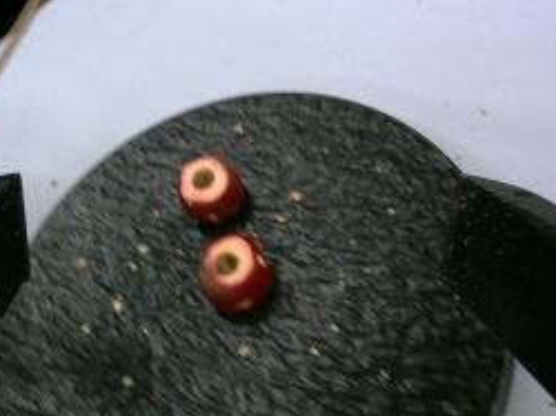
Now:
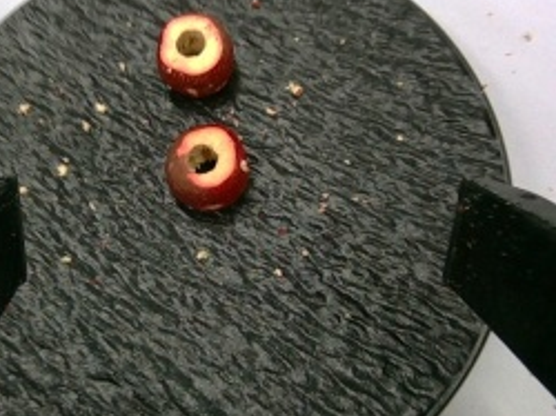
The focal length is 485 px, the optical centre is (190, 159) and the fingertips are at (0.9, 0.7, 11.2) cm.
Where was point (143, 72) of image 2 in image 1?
[174, 214]
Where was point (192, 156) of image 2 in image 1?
[219, 266]
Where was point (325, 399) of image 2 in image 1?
out of view
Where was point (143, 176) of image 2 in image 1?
[185, 296]
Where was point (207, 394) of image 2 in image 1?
out of view
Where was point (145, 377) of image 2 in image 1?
out of view
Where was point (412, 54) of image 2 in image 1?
[382, 145]
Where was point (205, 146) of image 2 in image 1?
[227, 253]
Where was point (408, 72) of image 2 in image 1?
[383, 159]
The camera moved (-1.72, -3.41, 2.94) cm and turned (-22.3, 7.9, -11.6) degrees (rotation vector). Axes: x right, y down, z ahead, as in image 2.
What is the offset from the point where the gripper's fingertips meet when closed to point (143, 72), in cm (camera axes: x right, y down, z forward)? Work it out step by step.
Match in image 1: (174, 214)
Lens distortion: small
Corrected for the turn = (174, 214) rotated by (22.3, -7.9, 11.6) degrees = (113, 10)
Shift in y = 10 - 72 = -62 px
Pixels from centre = 10 - 159 = -149 px
Depth = (focal length * move down - pixels from centre * move ahead) / shift = (485 * (-3.41) - (-149) * 2.94) / (-62) = (-1653.85 - (-438.06)) / (-62) = -1215.79 / (-62) = 19.6 cm
Right of the camera = (x - centre x) * depth / focal length = (143 - 190) * 19.6 / 485 = -1.9 cm
Down from the camera = (y - centre y) * depth / focal length = (72 - 159) * 19.6 / 485 = -3.5 cm
From the fingertips = (right, down, depth) - fingertips = (-1.9, -3.5, 19.6) - (0.9, 0.7, 11.2) = (-2.8, -4.2, 8.4) cm
Between the fingers? no
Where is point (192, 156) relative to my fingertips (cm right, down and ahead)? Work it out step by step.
Match in image 1: (219, 266)
Lens distortion: small
Corrected for the turn = (219, 266) rotated by (22.3, -7.9, 11.6) degrees = (149, 73)
Shift in y = 73 - 156 = -83 px
Pixels from centre = 73 - 159 = -86 px
Depth = (focal length * move down - pixels from centre * move ahead) / shift = (485 * (-3.41) - (-86) * 2.94) / (-83) = (-1653.85 - (-252.84)) / (-83) = -1401.01 / (-83) = 16.9 cm
Right of the camera = (x - centre x) * depth / focal length = (192 - 190) * 16.9 / 485 = 0.1 cm
Down from the camera = (y - centre y) * depth / focal length = (156 - 159) * 16.9 / 485 = -0.1 cm
From the fingertips = (right, down, depth) - fingertips = (0.1, -0.1, 16.9) - (0.9, 0.7, 11.2) = (-0.8, -0.8, 5.7) cm
Between the fingers? no
